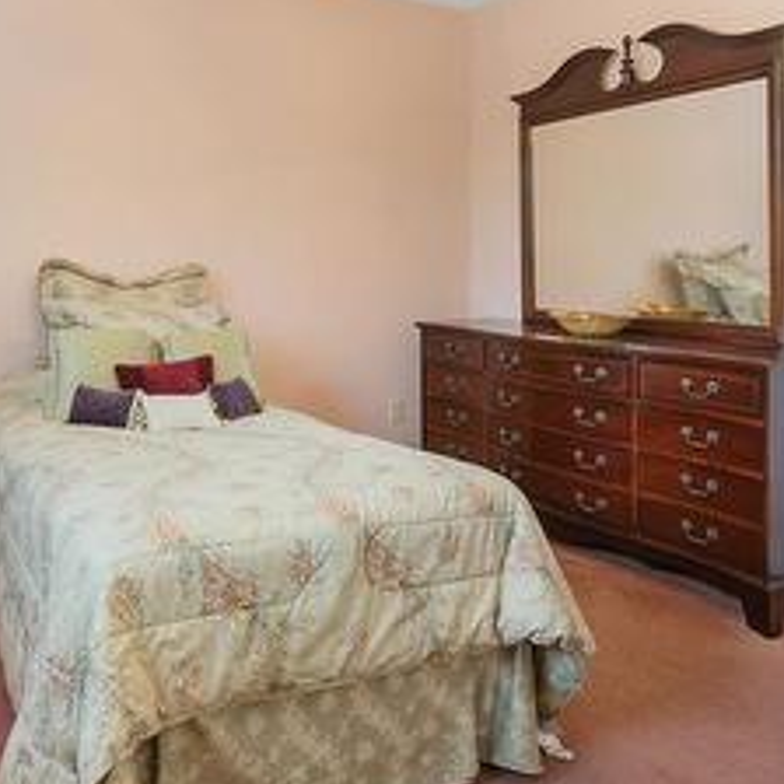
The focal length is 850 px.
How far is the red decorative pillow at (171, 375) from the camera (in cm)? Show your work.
Edge pixels: (116, 382), (215, 372)
True size ≈ 35.7 cm
Size in pixels = √((215 - 116)² + (382 - 372)²) = 100 px
Depth = focal length × true size / size in pixels = 850 × 35.7 / 100 = 303.5 cm
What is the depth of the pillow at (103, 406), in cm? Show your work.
Edge pixels: (70, 403), (138, 413)
True size ≈ 23.2 cm
Size in pixels = √((138 - 70)² + (413 - 403)²) = 69 px
Depth = focal length × true size / size in pixels = 850 × 23.2 / 69 = 285.8 cm
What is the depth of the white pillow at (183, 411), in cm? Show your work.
Edge pixels: (137, 414), (218, 415)
True size ≈ 27.3 cm
Size in pixels = √((218 - 137)² + (415 - 414)²) = 81 px
Depth = focal length × true size / size in pixels = 850 × 27.3 / 81 = 286.5 cm
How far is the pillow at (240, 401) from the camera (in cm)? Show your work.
Edge pixels: (214, 411), (259, 399)
True size ≈ 16.8 cm
Size in pixels = √((259 - 214)² + (411 - 399)²) = 47 px
Depth = focal length × true size / size in pixels = 850 × 16.8 / 47 = 303.8 cm
